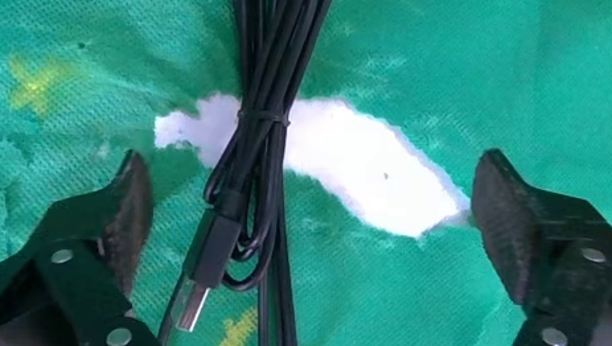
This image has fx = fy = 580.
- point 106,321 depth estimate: 8.9 cm
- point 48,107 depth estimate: 14.6 cm
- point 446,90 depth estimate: 18.4 cm
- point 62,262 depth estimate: 10.2 cm
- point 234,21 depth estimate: 16.1 cm
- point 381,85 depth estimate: 17.8 cm
